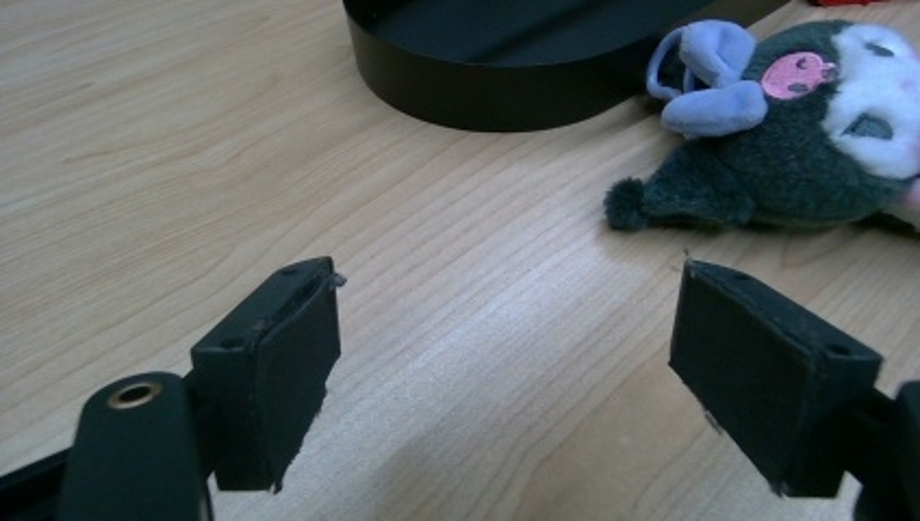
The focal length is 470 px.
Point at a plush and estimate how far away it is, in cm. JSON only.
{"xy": [793, 107], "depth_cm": 13.8}
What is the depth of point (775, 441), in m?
0.070
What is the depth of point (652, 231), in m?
0.165
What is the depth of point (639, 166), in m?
0.185
